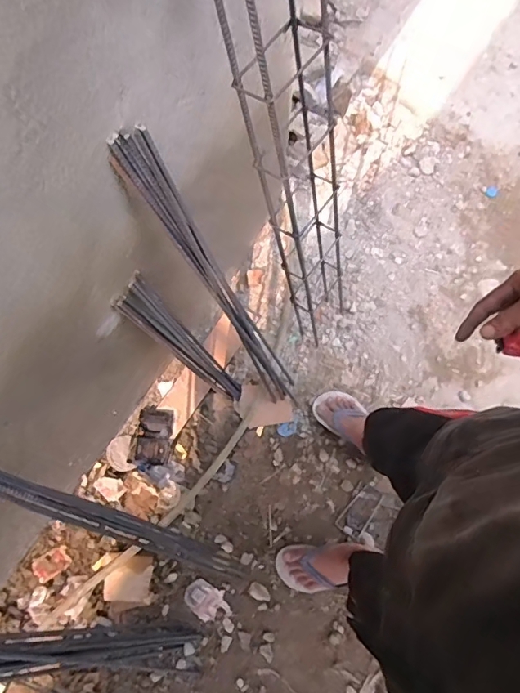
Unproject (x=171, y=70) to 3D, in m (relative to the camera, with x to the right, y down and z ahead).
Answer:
(-0.121, -0.375, 0.660)

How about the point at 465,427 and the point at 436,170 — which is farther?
the point at 436,170

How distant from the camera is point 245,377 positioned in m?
1.429

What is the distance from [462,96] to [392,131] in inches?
11.03

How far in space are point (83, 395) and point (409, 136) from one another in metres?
1.291

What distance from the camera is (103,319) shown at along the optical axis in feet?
3.007

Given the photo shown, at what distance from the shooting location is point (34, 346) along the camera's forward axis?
2.572ft

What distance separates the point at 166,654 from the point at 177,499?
14.68 inches

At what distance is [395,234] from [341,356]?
43.2 centimetres

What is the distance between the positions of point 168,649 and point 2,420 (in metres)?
0.798

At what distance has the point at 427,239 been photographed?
1.526 metres

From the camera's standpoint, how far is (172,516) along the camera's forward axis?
1319 mm

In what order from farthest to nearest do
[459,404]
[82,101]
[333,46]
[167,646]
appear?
1. [333,46]
2. [459,404]
3. [167,646]
4. [82,101]

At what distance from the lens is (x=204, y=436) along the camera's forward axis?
1386 mm

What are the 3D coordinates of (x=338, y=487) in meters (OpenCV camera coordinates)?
(0.217, 0.391, 1.346)

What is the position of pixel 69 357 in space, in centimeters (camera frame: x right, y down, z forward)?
(-36.9, 2.1, 94.1)

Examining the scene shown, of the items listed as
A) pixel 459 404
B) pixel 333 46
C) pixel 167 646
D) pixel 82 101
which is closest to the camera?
pixel 82 101

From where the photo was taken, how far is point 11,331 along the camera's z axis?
0.689 metres

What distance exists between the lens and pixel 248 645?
1261 millimetres

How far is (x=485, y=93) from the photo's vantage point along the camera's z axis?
1636mm

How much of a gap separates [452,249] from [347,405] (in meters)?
0.629

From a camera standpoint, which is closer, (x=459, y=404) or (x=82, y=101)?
(x=82, y=101)

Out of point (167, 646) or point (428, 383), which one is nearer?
point (167, 646)
